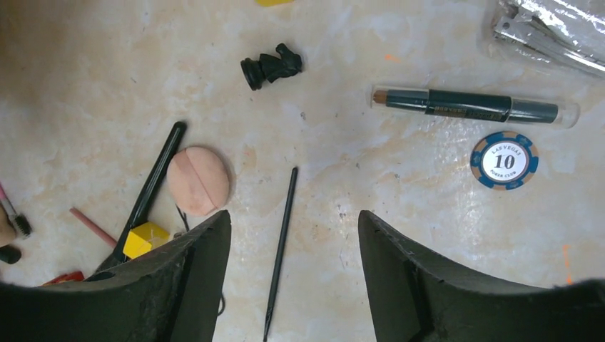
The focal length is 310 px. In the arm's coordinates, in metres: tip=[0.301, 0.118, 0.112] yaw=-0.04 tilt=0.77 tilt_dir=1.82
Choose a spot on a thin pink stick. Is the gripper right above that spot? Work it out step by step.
Thin pink stick: pixel (80, 216)
Spot straight below the gripper: (330, 183)
Error right in the image ≈ -0.257 m
Error up in the image ≈ -0.047 m
Image right, in the arm's axes = (cos(yaw), sin(yaw)) = (cos(-0.04), sin(-0.04)) = (0.999, -0.040)
Image up, in the arm's axes = (-sin(yaw), cos(yaw)) = (0.040, 0.999)
Move = error right · image right + error up · image up = -0.257 · (0.999, -0.040) + (-0.047) · (0.040, 0.999) = (-0.259, -0.037) m
New position = tip + move = (0.301, 0.118) + (-0.259, -0.037) = (0.042, 0.081) m
Length of the move = √((-0.259)² + (-0.037)²) = 0.262 m
Lined up (within 0.02 m)? 0.262 ≥ 0.02, so no
